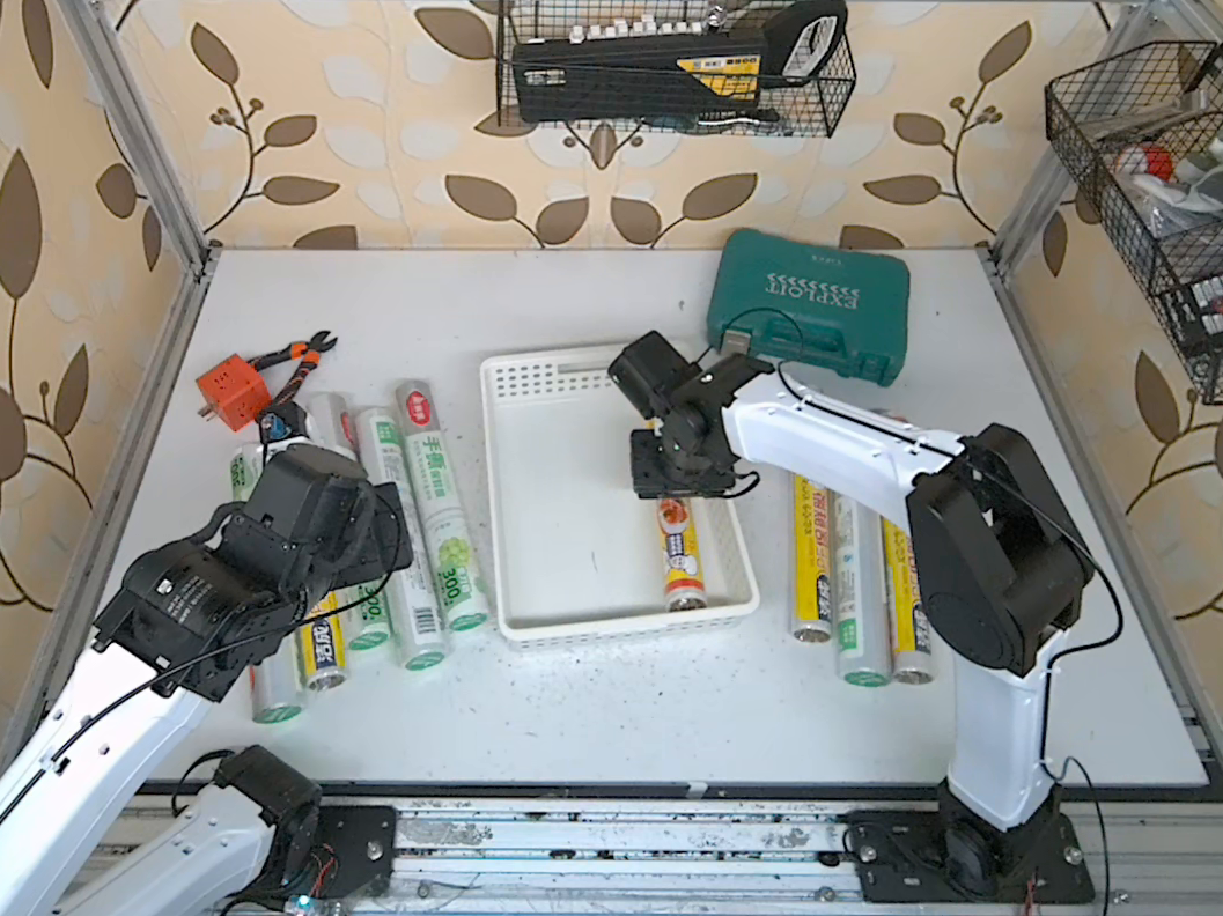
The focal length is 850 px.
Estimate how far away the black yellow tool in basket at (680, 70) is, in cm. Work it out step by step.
Edge pixels: (673, 22), (687, 117)
Physical size ≈ 9.3 cm
Size in pixels = √((687 - 673)² + (117 - 22)²) = 96 px
Distance from the camera = focal length · physical size / size in pixels = 850 · 9.3 / 96 = 82.3 cm
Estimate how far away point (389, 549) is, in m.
0.667
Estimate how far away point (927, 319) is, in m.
1.159
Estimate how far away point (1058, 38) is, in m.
1.006
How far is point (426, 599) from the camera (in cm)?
86.5
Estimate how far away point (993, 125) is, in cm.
109.4
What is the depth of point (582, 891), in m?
0.743
